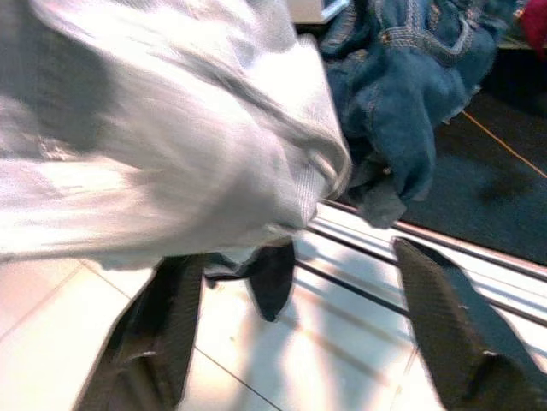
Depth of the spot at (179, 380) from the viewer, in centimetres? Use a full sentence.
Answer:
Relative to the camera, the spot at (179, 380) sits at a depth of 7.9cm.
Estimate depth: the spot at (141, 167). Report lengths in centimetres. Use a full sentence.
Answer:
The camera depth at the spot at (141, 167) is 7.2cm.
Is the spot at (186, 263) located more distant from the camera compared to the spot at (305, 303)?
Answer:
No
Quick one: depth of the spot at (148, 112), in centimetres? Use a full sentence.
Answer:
By my estimate, the spot at (148, 112) is 6.8cm from the camera.
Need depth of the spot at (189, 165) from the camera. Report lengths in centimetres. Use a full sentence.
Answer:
The camera depth at the spot at (189, 165) is 6.9cm.
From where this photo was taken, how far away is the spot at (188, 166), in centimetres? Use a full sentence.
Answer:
The distance from the camera to the spot at (188, 166) comes out to 6.9cm.
